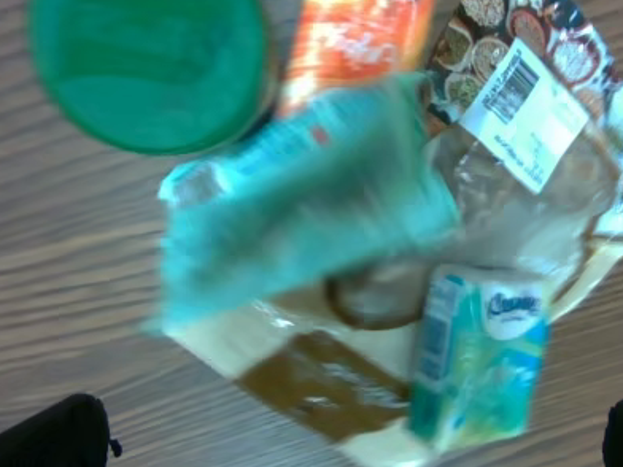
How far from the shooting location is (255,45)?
149 mm

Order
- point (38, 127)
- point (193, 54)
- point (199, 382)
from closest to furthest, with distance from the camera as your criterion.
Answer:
point (193, 54), point (38, 127), point (199, 382)

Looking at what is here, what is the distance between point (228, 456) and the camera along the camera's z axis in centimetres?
26.8

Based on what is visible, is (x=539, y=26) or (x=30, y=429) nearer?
(x=30, y=429)

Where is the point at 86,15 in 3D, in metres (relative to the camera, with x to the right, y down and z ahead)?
(-0.061, -0.060, 0.146)

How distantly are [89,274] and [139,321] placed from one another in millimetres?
31

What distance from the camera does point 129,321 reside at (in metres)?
0.253

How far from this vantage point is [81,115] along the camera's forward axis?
153mm

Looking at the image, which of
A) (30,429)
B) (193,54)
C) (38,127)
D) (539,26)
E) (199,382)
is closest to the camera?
(30,429)

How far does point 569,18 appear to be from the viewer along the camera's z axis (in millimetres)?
193

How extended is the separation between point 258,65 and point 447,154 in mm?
82

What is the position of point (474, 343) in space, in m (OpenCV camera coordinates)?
(0.062, 0.042, 0.191)

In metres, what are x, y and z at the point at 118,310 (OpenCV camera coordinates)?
(-0.090, 0.036, 0.252)

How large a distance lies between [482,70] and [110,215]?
17.3 cm

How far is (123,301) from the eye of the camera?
25.1 cm

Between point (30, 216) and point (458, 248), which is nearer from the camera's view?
point (458, 248)

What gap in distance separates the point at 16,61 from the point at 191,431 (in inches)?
7.39

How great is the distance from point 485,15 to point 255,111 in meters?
0.100

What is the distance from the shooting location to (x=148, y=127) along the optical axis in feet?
0.504

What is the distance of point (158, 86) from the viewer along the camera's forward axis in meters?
0.151

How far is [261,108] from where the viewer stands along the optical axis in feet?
0.526

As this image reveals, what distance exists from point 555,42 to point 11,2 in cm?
22.2
